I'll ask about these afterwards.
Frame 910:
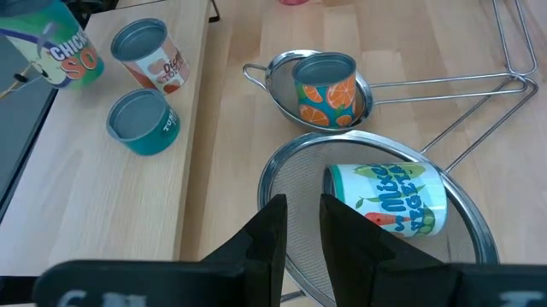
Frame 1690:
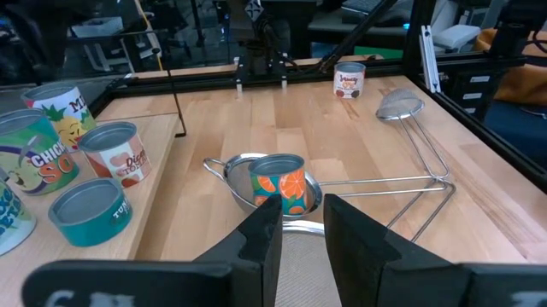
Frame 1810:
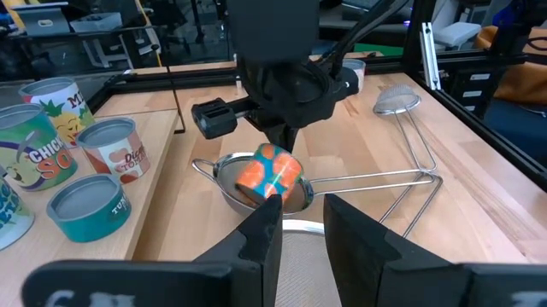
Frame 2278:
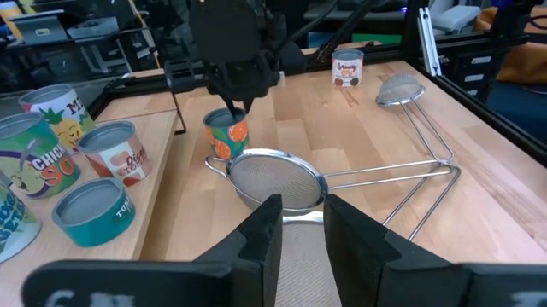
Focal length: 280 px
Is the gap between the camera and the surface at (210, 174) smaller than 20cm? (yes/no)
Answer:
No.
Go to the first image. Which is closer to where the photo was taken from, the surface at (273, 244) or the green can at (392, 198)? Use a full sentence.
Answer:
The nearer to the camera, of the surface at (273, 244) and the green can at (392, 198), is the surface at (273, 244).
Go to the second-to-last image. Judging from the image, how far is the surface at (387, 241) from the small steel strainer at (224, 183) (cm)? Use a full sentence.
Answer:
The distance of the surface at (387, 241) from the small steel strainer at (224, 183) is about 24.6cm.
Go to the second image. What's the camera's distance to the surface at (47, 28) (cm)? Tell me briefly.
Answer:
The camera depth at the surface at (47, 28) is 30.7cm.
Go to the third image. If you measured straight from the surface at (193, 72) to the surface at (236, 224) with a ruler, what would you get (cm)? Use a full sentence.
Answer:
The segment joining the surface at (193, 72) and the surface at (236, 224) has a length of 50.4cm.
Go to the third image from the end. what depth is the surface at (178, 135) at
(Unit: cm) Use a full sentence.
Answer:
The range from the camera to the surface at (178, 135) is 51.2cm.
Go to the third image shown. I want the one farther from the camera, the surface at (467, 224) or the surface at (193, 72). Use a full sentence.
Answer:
Of the surface at (467, 224) and the surface at (193, 72), the more distant from the viewpoint is the surface at (193, 72).
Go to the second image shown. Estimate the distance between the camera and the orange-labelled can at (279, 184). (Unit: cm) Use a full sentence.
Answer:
As far as I can tell, the orange-labelled can at (279, 184) is 29.5cm from the camera.
